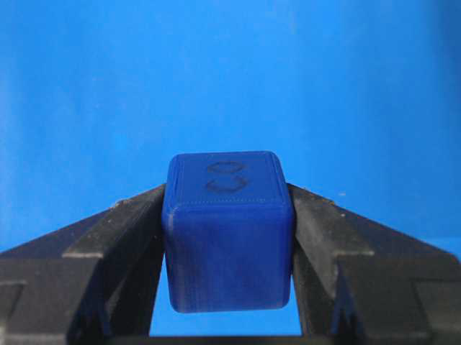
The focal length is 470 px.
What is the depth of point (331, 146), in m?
0.390
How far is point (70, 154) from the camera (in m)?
0.353
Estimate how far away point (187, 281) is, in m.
0.130
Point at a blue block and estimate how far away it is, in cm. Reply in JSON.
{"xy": [227, 230], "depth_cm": 12.2}
